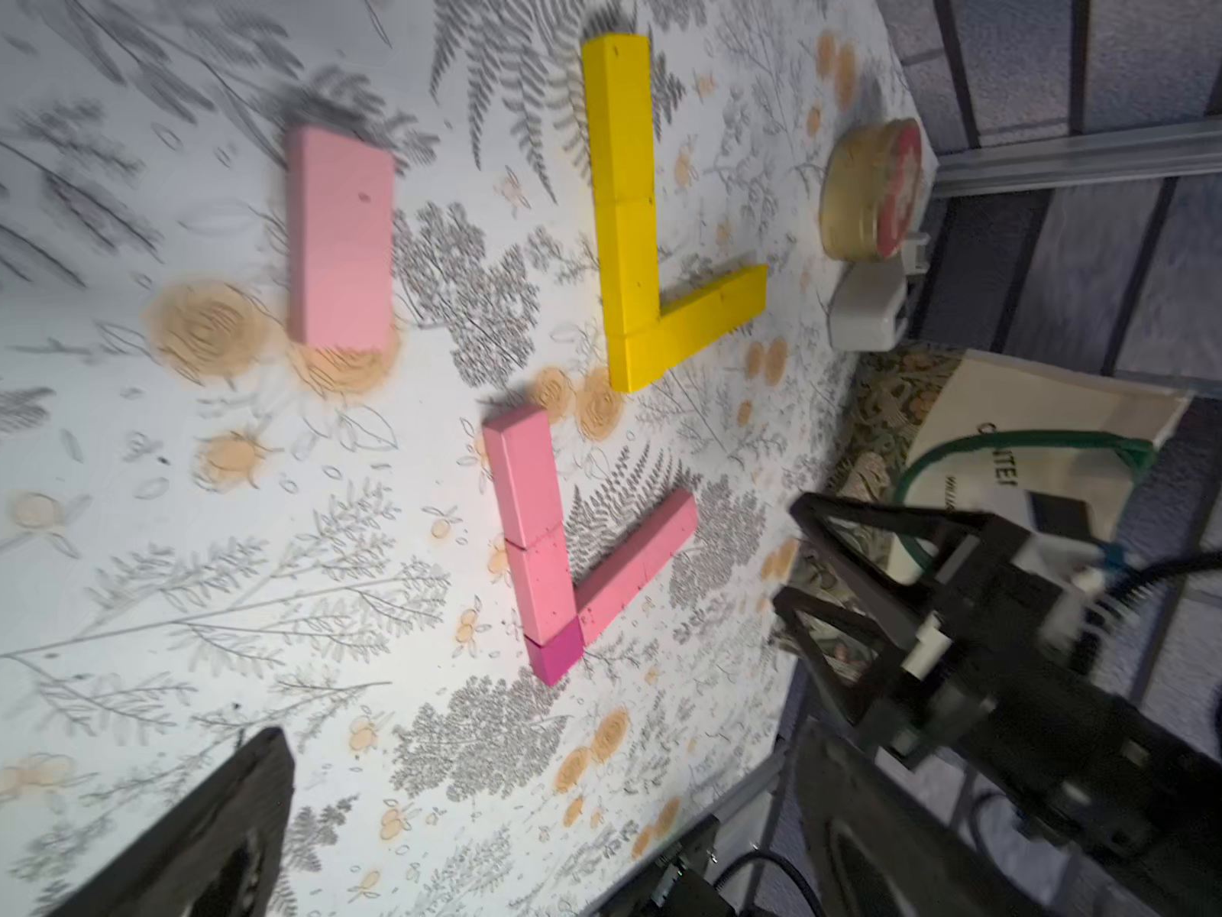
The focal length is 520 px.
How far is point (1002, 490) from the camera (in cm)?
42.3
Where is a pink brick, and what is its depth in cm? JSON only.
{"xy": [516, 434], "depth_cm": 23.2}
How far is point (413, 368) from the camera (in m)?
0.206
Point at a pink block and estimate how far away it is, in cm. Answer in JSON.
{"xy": [343, 173], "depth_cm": 15.8}
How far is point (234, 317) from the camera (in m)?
0.161
